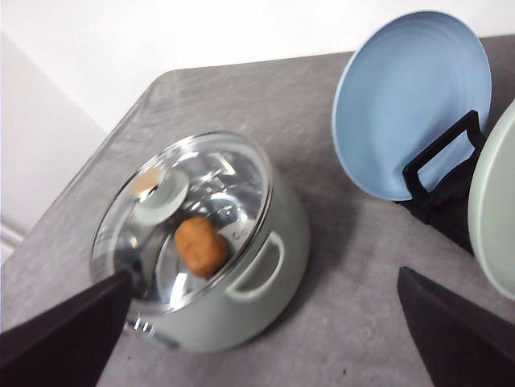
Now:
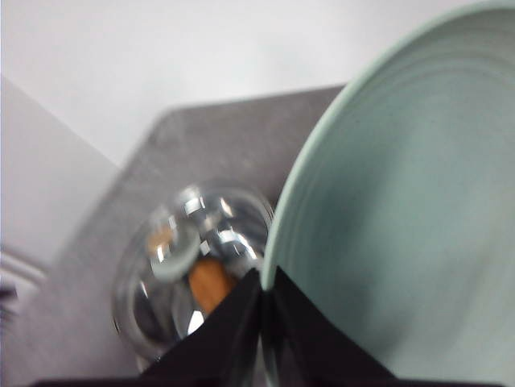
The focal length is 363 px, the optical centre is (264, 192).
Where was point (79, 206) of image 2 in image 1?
[64, 170]
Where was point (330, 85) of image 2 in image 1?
[336, 49]
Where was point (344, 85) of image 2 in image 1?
[351, 51]
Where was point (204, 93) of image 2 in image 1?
[202, 54]
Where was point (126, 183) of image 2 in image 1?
[115, 143]
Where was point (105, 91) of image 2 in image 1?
[97, 47]
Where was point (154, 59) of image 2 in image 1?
[151, 12]
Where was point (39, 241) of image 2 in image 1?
[21, 202]
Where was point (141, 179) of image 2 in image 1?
[130, 139]
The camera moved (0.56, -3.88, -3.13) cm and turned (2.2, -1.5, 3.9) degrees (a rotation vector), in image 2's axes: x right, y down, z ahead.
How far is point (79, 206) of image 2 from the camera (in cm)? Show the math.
Match in image 1: (64, 170)
Lens distortion: small
Corrected for the turn = (64, 170) rotated by (-2.2, 1.5, -3.9) degrees = (76, 197)
Shift in y = 197 - 206 = -9 px, too small to triangulate
Estimated depth ≈ 152.8 cm
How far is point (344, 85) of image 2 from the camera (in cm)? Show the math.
Match in image 1: (351, 51)
Lens distortion: small
Corrected for the turn = (351, 51) rotated by (-2.2, 1.5, -3.9) degrees = (351, 60)
Shift in y = 60 - 85 = -25 px
Pixels from centre = 60 - 192 = -132 px
Depth = (focal length * move down - pixels from centre * move ahead) / shift = (363 * (-3.88) - (-132) * (-3.13)) / (-25) = (-1408.44 - 413.16) / (-25) = -1821.6 / (-25) = 72.9 cm
